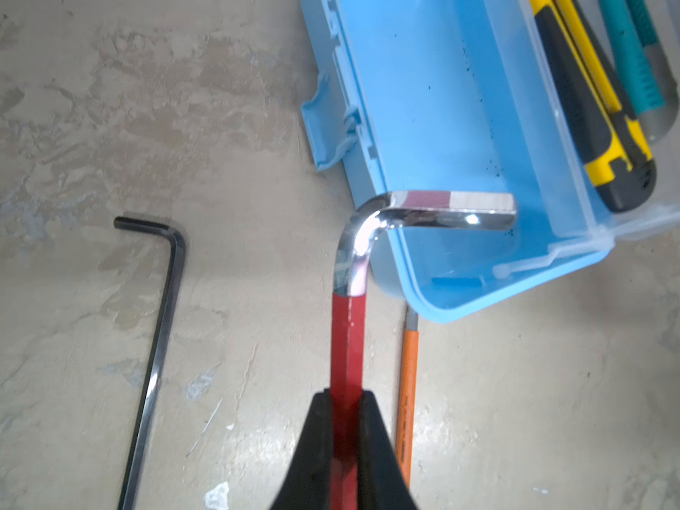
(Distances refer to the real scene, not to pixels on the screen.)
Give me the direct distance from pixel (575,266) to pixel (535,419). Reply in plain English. My estimate is 14.5 centimeters.
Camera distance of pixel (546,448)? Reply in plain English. 24.5 centimeters or so.
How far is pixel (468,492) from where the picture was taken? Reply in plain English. Its depth is about 22.9 centimeters.
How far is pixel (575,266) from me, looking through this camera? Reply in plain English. Somewhere near 17.4 centimeters.
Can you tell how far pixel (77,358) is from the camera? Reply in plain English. Close to 18.7 centimeters.
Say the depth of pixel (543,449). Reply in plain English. Depth: 24.4 centimeters.
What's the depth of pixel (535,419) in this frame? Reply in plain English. It's about 24.5 centimeters away.
